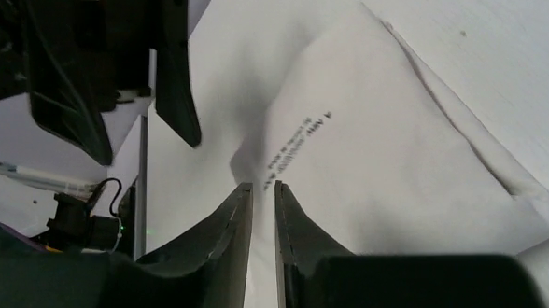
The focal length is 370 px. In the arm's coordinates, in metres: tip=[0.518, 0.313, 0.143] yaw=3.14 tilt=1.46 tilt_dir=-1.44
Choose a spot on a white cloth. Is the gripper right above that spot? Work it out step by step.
White cloth: pixel (387, 161)
Spot straight below the gripper: (395, 231)
Gap right in the picture: about 0.000 m
Gap up in the picture: about 0.043 m
Picture right, in the arm's axes = (cos(yaw), sin(yaw)) = (cos(3.14), sin(3.14)) = (-1.000, 0.002)
Picture up, in the arm's axes = (-sin(yaw), cos(yaw)) = (-0.002, -1.000)
Move = gap right * picture right + gap up * picture up = 0.000 * (-1.000, 0.002) + 0.043 * (-0.002, -1.000) = (0.000, -0.043) m
Target = tip + move = (0.518, 0.313) + (0.000, -0.043) = (0.518, 0.270) m
Length of the move = sqrt(0.000^2 + (-0.043)^2) = 0.043 m
Lined up (within 0.02 m)? 0.043 >= 0.02, so no
